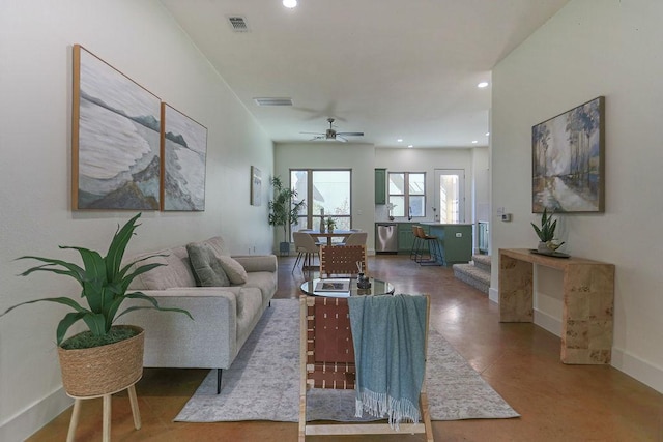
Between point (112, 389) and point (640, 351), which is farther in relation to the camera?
point (640, 351)

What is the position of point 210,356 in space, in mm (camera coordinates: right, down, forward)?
(-746, 839, 1973)

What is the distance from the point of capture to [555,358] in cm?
257

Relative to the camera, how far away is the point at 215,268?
119 inches

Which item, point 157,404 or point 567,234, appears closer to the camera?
point 157,404

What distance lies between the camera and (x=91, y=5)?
2.00 metres

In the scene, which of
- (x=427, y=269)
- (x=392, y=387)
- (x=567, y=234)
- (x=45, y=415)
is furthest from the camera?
(x=427, y=269)

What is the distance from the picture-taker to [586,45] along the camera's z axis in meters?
2.64

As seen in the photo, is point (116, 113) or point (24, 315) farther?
point (116, 113)

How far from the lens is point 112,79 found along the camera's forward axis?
84.5 inches

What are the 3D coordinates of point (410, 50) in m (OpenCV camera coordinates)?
(0.90, -1.95, 3.63)

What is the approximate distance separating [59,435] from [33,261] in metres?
0.90

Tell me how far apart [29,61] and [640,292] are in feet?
13.0

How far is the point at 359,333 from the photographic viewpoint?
143 centimetres

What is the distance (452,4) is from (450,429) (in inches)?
128

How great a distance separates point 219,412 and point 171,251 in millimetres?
1444

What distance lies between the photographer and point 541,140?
320 centimetres

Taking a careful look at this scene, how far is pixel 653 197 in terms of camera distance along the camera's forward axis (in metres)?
2.13

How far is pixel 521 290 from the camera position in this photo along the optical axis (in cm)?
338

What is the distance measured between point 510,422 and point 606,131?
2271mm

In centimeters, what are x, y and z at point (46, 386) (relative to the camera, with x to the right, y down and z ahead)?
(-155, 90, 174)

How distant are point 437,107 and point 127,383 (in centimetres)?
575

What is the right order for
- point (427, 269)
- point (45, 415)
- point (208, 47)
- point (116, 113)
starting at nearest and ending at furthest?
point (45, 415) < point (116, 113) < point (208, 47) < point (427, 269)
